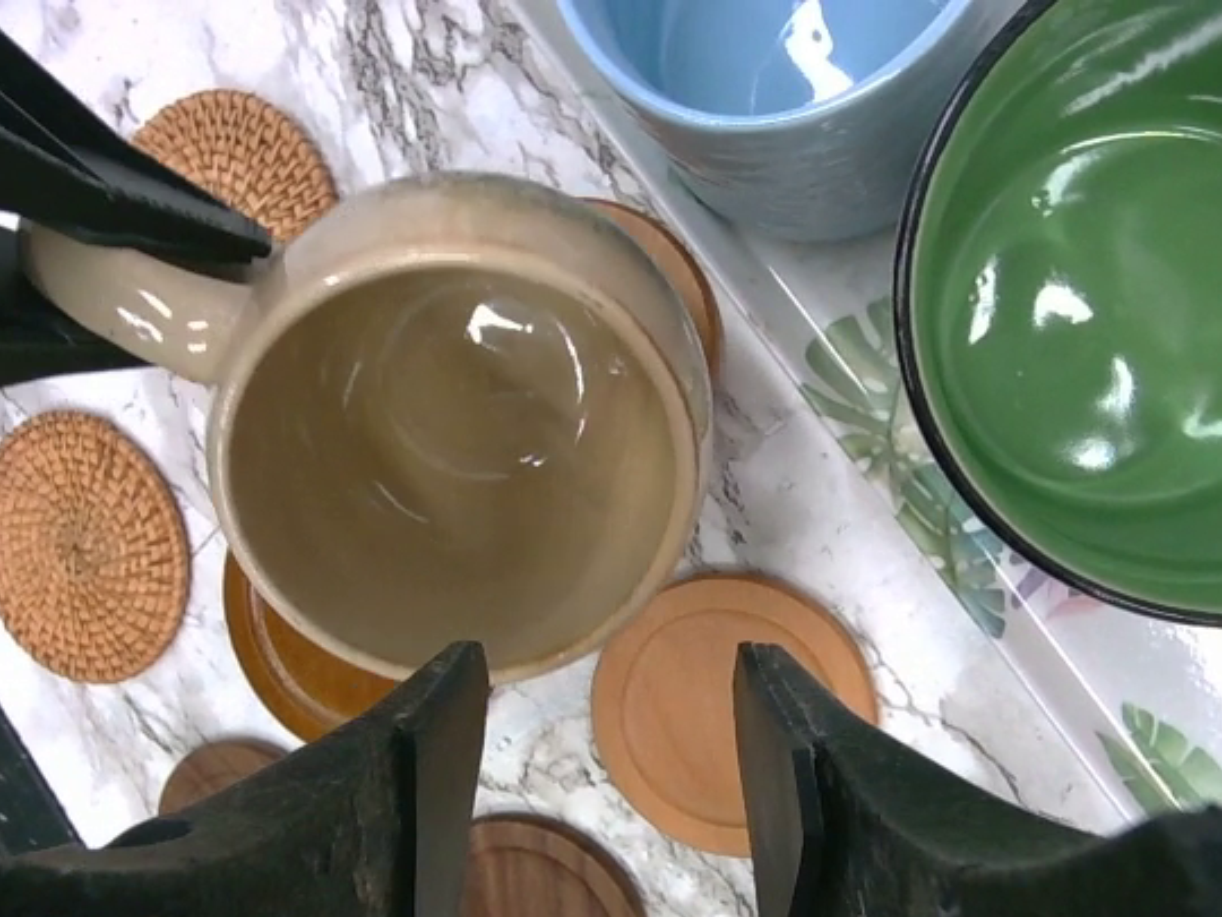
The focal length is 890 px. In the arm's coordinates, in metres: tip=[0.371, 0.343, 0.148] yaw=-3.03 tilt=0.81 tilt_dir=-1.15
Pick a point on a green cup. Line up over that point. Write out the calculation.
Green cup: pixel (1132, 300)
Where the gripper would land: (749, 560)
Error right in the image ~ 0.097 m
Error up in the image ~ 0.070 m
Image right, in the arm's axes = (cos(yaw), sin(yaw)) = (cos(-3.03), sin(-3.03)) = (-0.994, -0.111)
Image up, in the arm's axes = (-sin(yaw), cos(yaw)) = (0.111, -0.994)
Move = error right * image right + error up * image up = 0.097 * (-0.994, -0.111) + 0.070 * (0.111, -0.994) = (-0.089, -0.080) m
Goal = tip + move = (0.371, 0.343) + (-0.089, -0.080) = (0.282, 0.263) m
Length of the move = sqrt((-0.089)**2 + (-0.080)**2) = 0.120 m
Lined up already (within 0.02 m)? 0.120 >= 0.02, so no
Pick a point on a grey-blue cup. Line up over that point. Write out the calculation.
Grey-blue cup: pixel (790, 136)
Where the gripper would land: (749, 560)
Error right in the image ~ 0.023 m
Error up in the image ~ 0.092 m
Image right, in the arm's axes = (cos(yaw), sin(yaw)) = (cos(-3.03), sin(-3.03)) = (-0.994, -0.111)
Image up, in the arm's axes = (-sin(yaw), cos(yaw)) = (0.111, -0.994)
Move = error right * image right + error up * image up = 0.023 * (-0.994, -0.111) + 0.092 * (0.111, -0.994) = (-0.013, -0.094) m
Goal = tip + move = (0.371, 0.343) + (-0.013, -0.094) = (0.358, 0.249) m
Length of the move = sqrt((-0.013)**2 + (-0.094)**2) = 0.095 m
Lined up already (within 0.02 m)? 0.095 >= 0.02, so no
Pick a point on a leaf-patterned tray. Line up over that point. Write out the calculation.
Leaf-patterned tray: pixel (1182, 714)
Where the gripper would land: (749, 560)
Error right in the image ~ 0.119 m
Error up in the image ~ -0.037 m
Image right, in the arm's axes = (cos(yaw), sin(yaw)) = (cos(-3.03), sin(-3.03)) = (-0.994, -0.111)
Image up, in the arm's axes = (-sin(yaw), cos(yaw)) = (0.111, -0.994)
Move = error right * image right + error up * image up = 0.119 * (-0.994, -0.111) + (-0.037) * (0.111, -0.994) = (-0.122, 0.024) m
Goal = tip + move = (0.371, 0.343) + (-0.122, 0.024) = (0.249, 0.367) m
Length of the move = sqrt((-0.122)**2 + 0.024**2) = 0.124 m
Lined up already (within 0.02 m)? 0.124 >= 0.02, so no
